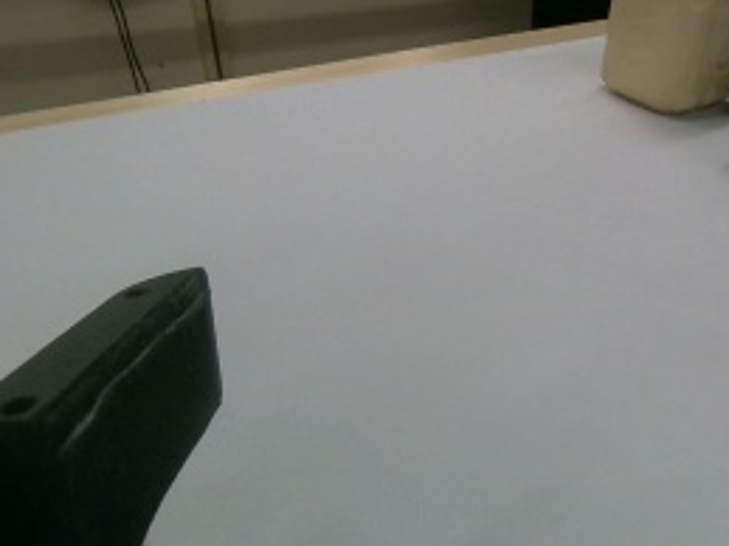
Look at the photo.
depth of the cup at (688, 12) (centimetres): 35.7
the spot at (192, 505) to the cup at (688, 12) straight line (centimetres): 38.4
the spot at (364, 91) → the spot at (432, 9) length (centimetres): 138.5
distance the spot at (510, 420) to the spot at (699, 398) (centimetres): 7.0
the spot at (510, 420) depth value (centimetres): 20.5
larger camera distance the spot at (432, 57) or the spot at (432, 9): spot at (432, 9)
estimated depth of the spot at (305, 505) (centimetres): 18.5
